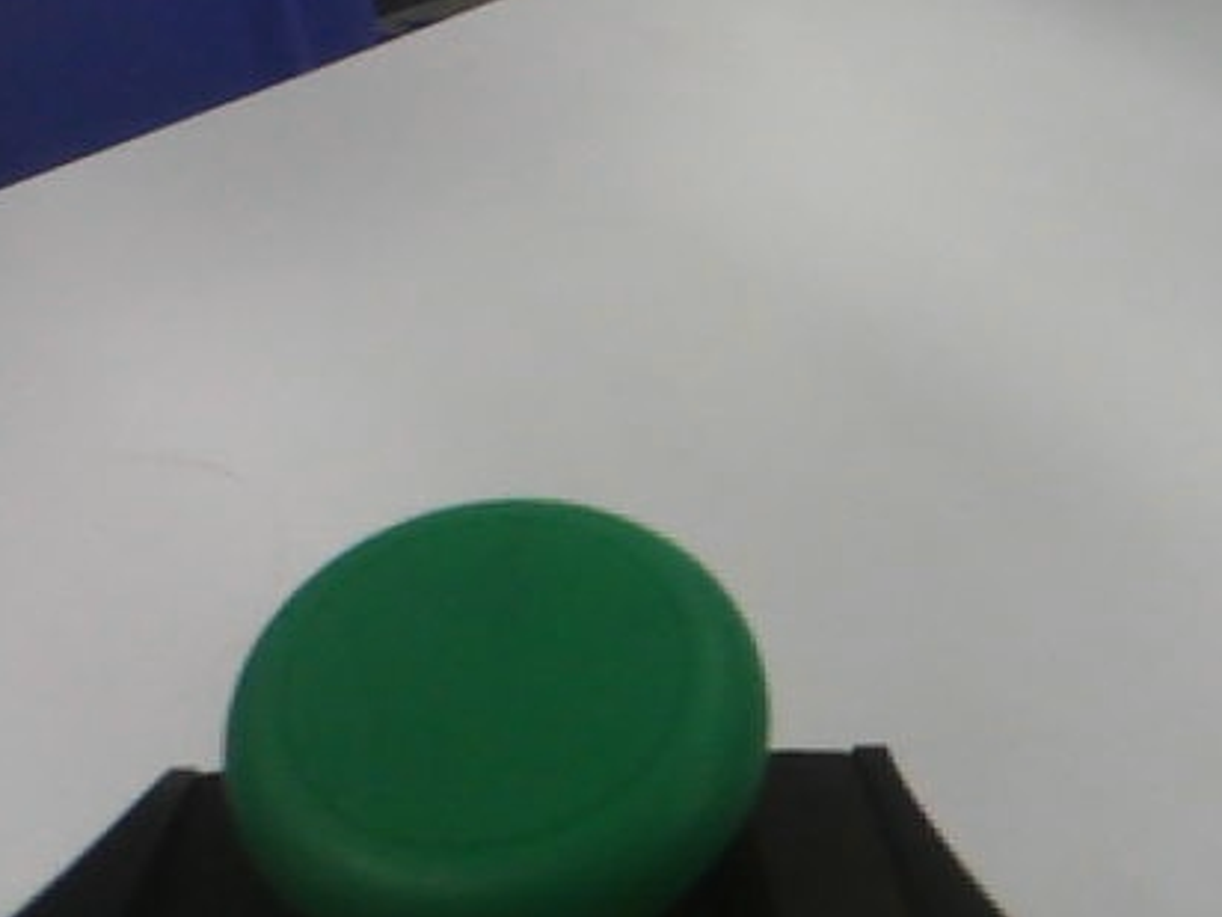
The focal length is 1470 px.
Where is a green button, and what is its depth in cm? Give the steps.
Pixel: (502, 713)
Edge pixels: (229, 733), (763, 733)
Apparent size = 763 - 229 = 534 px
Actual size ≈ 3.4 cm
Distance from the camera = focal length * actual size / apparent size = 1470 * 3.4 / 534 = 9.4 cm
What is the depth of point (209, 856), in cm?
10.2
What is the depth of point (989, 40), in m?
0.325
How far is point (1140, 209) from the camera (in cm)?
26.7
